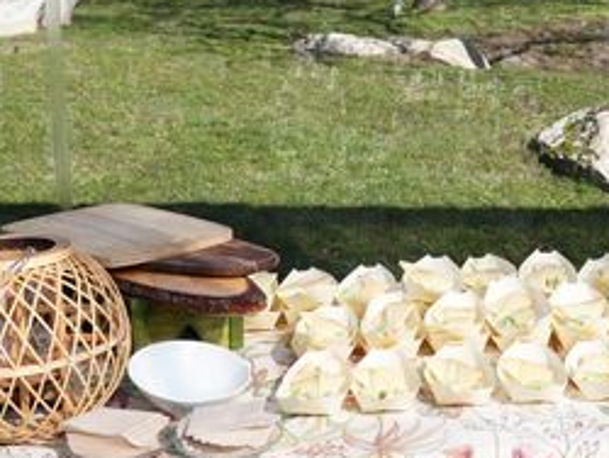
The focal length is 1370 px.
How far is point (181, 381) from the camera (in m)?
1.427
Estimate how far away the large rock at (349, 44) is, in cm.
386.5
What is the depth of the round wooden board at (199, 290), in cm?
150.5
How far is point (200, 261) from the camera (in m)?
1.527
